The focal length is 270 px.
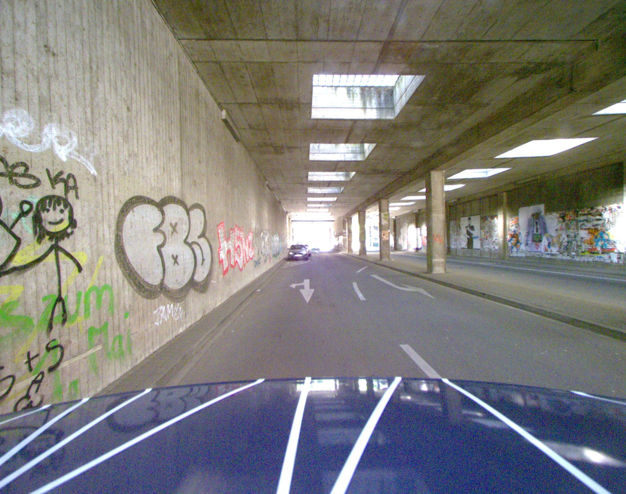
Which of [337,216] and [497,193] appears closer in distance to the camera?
[497,193]

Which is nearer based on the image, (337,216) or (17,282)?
(17,282)

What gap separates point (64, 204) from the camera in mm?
2333

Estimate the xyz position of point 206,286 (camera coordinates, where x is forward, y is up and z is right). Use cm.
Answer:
(558, -84, -227)

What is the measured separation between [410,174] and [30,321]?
1318 cm

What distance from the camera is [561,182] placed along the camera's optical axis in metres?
14.0

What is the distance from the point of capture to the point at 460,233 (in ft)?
76.8

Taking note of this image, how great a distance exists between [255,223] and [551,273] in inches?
521

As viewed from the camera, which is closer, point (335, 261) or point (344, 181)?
point (344, 181)

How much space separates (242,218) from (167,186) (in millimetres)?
4890

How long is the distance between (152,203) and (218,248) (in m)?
2.80

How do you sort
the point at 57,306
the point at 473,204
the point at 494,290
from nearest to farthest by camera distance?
1. the point at 57,306
2. the point at 494,290
3. the point at 473,204

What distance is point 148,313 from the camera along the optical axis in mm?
3540

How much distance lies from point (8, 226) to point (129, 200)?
141 centimetres

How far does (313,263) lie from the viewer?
2041cm

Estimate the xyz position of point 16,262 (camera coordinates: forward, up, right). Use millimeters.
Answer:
(1923, -112, -2192)

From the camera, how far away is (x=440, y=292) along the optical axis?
8.10 m

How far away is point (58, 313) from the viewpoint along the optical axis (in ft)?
7.40

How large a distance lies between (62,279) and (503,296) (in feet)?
27.6

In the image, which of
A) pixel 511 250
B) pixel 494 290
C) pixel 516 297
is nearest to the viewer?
pixel 516 297

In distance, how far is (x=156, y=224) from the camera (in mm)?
3719

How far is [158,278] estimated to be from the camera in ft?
12.3

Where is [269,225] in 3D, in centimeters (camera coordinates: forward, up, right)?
(1538, 124, -257)
